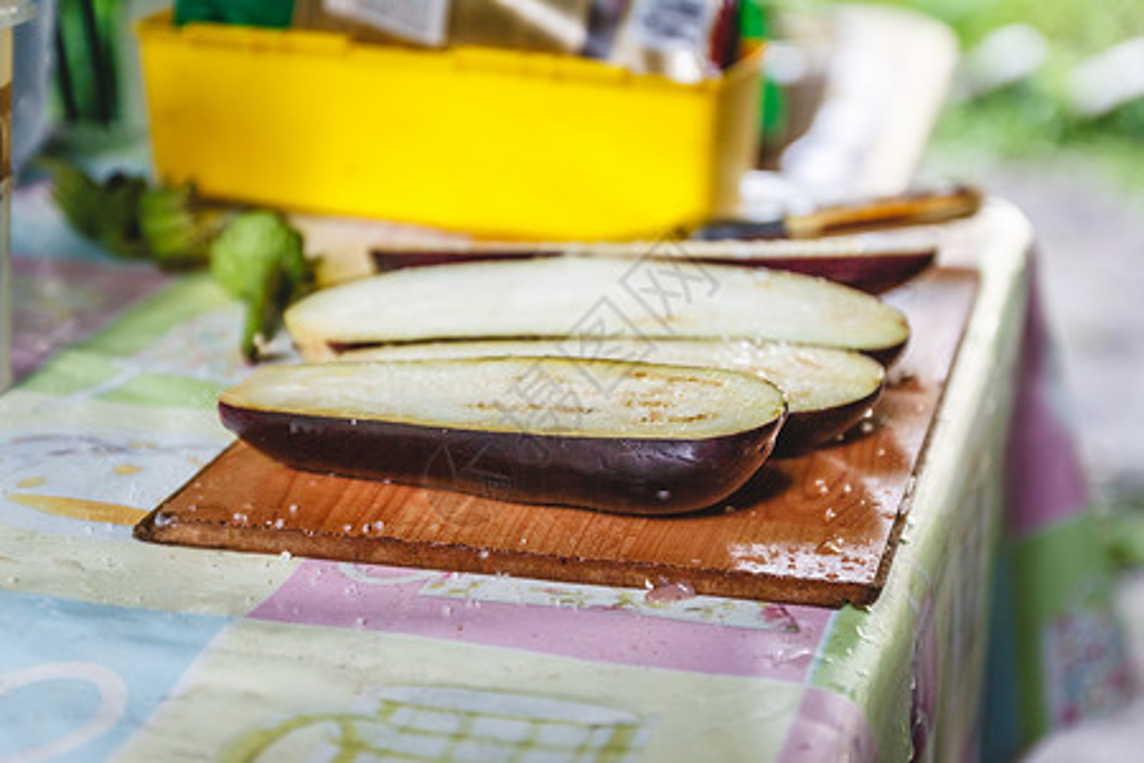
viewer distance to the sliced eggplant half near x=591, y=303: 28 inches
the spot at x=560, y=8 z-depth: 34 inches
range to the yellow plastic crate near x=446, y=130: 35 inches
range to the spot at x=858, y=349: 27 inches
